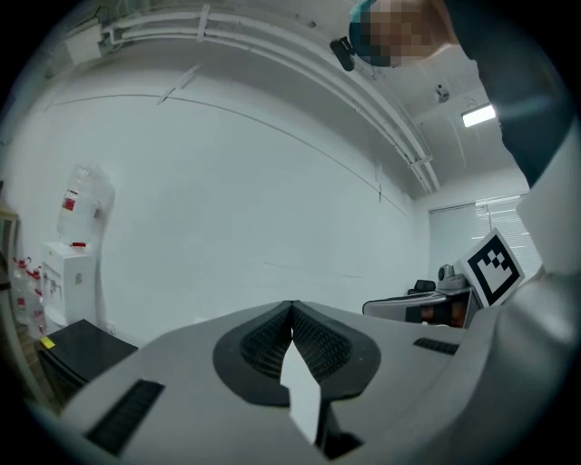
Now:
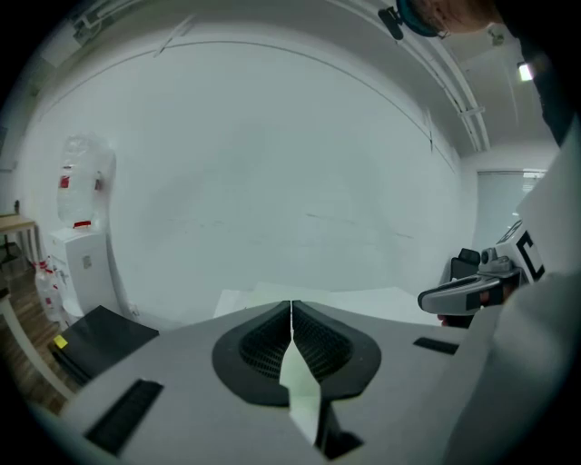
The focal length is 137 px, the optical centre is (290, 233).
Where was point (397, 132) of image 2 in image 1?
[345, 192]
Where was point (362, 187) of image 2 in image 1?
[310, 240]
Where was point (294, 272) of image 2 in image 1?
[253, 306]
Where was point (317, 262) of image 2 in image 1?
[271, 300]
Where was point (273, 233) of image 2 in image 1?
[237, 276]
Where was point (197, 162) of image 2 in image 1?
[183, 216]
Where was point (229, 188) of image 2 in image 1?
[205, 240]
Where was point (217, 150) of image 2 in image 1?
[199, 209]
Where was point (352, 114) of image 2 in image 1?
[306, 182]
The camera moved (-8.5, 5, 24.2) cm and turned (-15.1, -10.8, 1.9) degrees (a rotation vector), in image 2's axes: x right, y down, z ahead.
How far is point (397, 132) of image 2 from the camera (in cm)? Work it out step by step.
Same point in image 1: (345, 192)
Lens distortion: too large to triangulate
Depth ≈ 74.2 cm
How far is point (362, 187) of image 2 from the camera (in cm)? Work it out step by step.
Same point in image 1: (310, 240)
Lens distortion: too large to triangulate
Depth ≈ 72.8 cm
